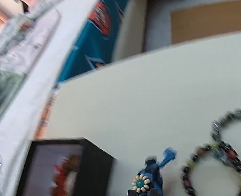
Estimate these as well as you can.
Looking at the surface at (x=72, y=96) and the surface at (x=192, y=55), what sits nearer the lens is the surface at (x=192, y=55).
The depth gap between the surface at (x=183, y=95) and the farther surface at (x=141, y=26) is thirty-one inches.
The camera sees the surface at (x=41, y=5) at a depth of forty-eight inches.
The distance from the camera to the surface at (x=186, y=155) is seven inches.
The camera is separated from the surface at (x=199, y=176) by six inches.
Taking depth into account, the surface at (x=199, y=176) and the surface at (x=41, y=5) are fifty-eight inches apart.
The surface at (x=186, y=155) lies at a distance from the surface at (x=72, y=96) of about nine inches.
